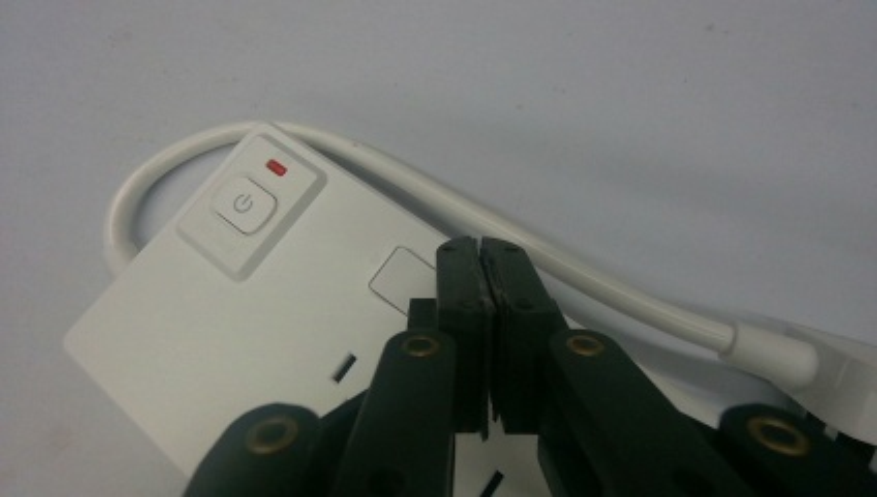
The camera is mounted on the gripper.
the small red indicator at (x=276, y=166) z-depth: 130 mm
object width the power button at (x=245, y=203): 13 mm
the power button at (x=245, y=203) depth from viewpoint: 127 mm
